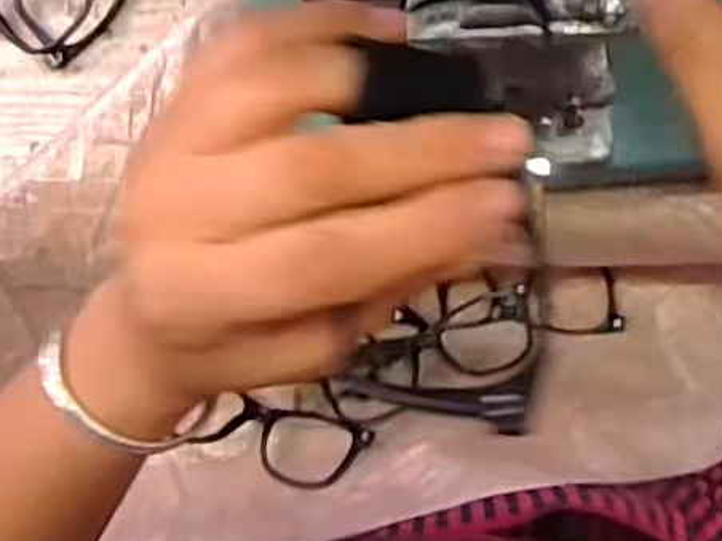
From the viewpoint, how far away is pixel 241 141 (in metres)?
0.223

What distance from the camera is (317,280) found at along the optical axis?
0.210 m

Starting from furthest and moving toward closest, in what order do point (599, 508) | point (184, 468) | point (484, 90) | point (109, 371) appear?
point (184, 468), point (599, 508), point (484, 90), point (109, 371)

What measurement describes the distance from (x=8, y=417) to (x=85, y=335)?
7.1cm

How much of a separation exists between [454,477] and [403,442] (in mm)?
46

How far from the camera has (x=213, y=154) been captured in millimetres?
225

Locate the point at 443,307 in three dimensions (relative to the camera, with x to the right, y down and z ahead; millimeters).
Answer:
(53, 23, 588)

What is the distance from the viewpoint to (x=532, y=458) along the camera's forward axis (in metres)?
0.521

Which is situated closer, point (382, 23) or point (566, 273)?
point (382, 23)

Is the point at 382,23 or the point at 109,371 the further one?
the point at 109,371

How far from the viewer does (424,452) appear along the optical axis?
521 mm

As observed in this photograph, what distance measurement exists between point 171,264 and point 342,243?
0.045 meters

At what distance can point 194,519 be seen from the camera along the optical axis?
0.519 metres

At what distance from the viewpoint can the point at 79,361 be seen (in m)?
0.310

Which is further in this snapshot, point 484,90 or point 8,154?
point 8,154

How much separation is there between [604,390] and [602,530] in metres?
0.100

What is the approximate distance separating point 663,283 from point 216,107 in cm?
39.8

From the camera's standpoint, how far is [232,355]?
0.855 feet

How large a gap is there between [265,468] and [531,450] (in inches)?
6.02

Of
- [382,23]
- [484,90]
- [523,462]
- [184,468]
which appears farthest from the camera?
[184,468]

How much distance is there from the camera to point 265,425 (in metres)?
0.566

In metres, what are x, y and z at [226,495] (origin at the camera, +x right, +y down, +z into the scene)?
(-0.074, 0.124, 0.539)

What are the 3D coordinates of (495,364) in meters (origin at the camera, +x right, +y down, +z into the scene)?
(0.083, 0.057, 0.562)
